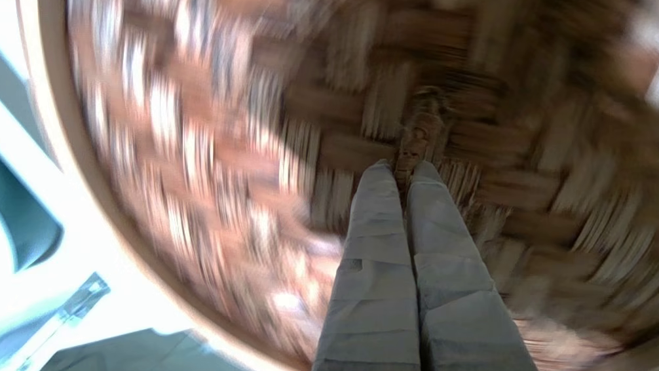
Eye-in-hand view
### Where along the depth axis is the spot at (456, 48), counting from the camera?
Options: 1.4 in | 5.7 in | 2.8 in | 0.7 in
5.7 in

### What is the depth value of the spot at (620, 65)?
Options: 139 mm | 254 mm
139 mm

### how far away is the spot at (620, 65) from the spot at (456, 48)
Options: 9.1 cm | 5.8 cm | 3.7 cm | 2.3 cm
5.8 cm

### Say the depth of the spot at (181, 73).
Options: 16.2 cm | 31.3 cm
16.2 cm

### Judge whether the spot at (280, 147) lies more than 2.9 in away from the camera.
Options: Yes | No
Yes

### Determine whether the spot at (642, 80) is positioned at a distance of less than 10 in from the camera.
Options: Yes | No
Yes

